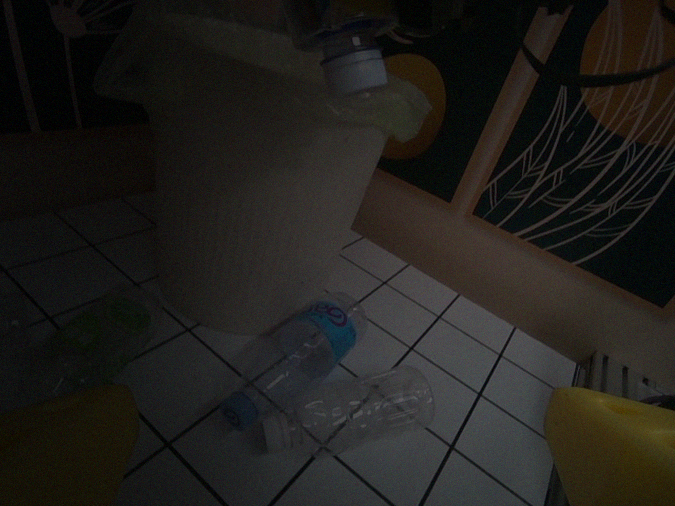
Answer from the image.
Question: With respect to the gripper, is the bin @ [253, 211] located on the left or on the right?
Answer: left

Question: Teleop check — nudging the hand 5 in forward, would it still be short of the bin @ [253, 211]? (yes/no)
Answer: yes

